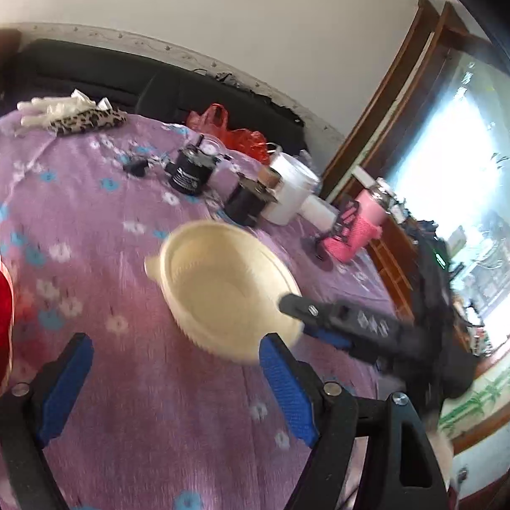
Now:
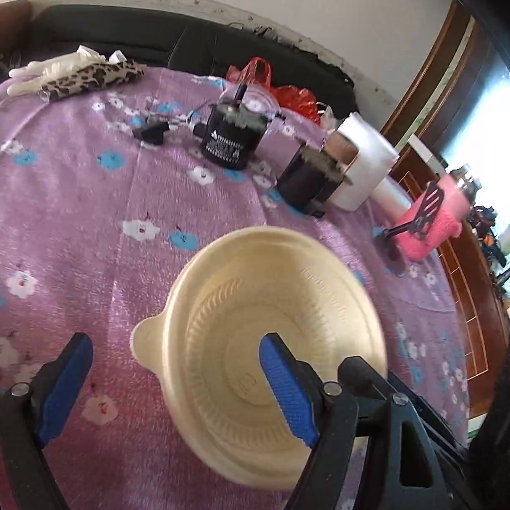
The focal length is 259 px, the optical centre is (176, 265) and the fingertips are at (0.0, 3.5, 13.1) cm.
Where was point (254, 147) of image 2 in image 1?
[207, 180]
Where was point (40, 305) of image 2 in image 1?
[74, 263]
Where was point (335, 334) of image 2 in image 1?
[268, 298]
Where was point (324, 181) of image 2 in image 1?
[256, 201]
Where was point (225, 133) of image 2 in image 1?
[187, 170]
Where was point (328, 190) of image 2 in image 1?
[259, 207]
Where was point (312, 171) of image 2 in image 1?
[248, 195]
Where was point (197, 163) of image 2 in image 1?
[167, 190]
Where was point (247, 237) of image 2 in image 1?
[202, 226]
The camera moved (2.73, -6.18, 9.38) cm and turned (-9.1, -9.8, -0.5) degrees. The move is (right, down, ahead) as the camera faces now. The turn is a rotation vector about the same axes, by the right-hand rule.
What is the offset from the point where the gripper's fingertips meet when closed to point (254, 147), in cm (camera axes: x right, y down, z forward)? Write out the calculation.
In image 1: (207, 180)
Lens distortion: too large to triangulate
Depth by eye ≈ 23.6 cm
Right of the camera ≈ 7.9 cm
Down from the camera ≈ -12.1 cm
Offset = (right, down, depth) - fingertips = (7.9, -12.1, 23.6) - (0.0, 3.5, 13.1) = (7.9, -15.6, 10.5) cm
Between the fingers? no
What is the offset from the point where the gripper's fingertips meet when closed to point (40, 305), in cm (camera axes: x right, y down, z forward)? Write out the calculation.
In image 1: (74, 263)
Lens distortion: large, but it has little effect on this depth
Corrected for the turn = (74, 263) rotated by (9.1, 9.8, 0.5) degrees = (122, 222)
Disparity in y = 222 - 305 = -83 px
Pixels from centre = 222 - 265 = -43 px
Depth = (focal length × move down - pixels from centre × move ahead) / disparity = (259 × (-6.18) - (-43) × 9.38) / (-83) = (-1600.62 - (-403.34)) / (-83) = -1197.28 / (-83) = 14.4 cm
Right of the camera ≈ -8.4 cm
Down from the camera ≈ 2.5 cm
Offset = (right, down, depth) - fingertips = (-8.4, 2.5, 14.4) - (0.0, 3.5, 13.1) = (-8.4, -1.0, 1.3) cm
Between the fingers? no
